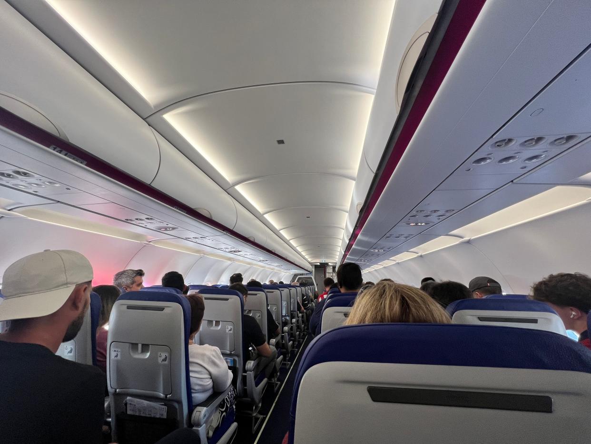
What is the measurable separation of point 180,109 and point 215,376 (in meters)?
2.93

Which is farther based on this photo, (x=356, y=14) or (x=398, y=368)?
(x=356, y=14)

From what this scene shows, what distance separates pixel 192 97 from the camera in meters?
3.01

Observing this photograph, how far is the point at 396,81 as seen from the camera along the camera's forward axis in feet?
6.11

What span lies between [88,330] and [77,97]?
208cm

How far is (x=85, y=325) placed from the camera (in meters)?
2.62

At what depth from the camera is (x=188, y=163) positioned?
13.5 ft

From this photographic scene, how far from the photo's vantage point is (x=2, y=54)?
159cm

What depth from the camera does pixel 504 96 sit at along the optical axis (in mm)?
1541

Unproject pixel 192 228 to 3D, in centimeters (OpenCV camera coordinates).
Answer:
(-202, 14, 544)

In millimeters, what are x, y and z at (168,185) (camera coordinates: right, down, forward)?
(-1621, -471, 3529)

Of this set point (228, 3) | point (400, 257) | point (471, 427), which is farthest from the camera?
point (400, 257)

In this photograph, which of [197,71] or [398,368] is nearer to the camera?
[398,368]

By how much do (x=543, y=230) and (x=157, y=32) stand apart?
6.17m

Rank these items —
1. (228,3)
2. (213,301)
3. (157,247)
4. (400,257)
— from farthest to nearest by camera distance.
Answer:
(400,257) → (157,247) → (213,301) → (228,3)

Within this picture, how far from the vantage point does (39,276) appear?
1500 millimetres

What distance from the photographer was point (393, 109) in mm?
2055

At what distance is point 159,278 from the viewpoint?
10.1 m

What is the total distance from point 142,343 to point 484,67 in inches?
122

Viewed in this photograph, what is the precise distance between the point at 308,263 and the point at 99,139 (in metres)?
23.3

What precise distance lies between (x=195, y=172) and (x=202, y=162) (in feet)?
1.27

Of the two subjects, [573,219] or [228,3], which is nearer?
[228,3]

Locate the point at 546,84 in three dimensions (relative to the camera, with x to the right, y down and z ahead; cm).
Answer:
(131, -72, 144)
